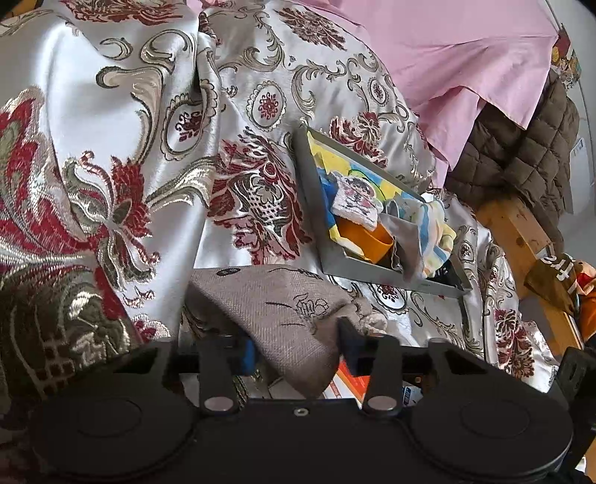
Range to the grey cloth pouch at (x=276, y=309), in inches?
5.2

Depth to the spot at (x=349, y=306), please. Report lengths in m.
0.150

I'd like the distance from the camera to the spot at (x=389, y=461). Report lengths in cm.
4.1

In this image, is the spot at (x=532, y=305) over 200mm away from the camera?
yes

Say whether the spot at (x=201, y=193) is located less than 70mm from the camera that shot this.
no

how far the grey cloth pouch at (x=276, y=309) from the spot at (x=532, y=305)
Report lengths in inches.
29.9

